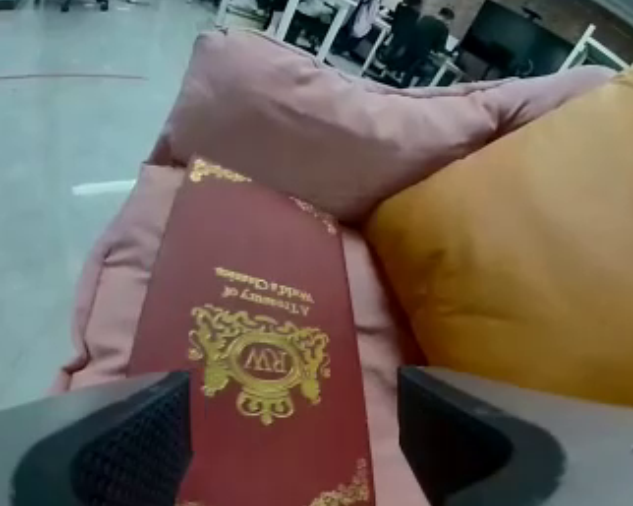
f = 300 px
### Where in the image do you see any seat, and how far from the camera (in cm)? Return JSON.
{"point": [262, 103], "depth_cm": 27.1}

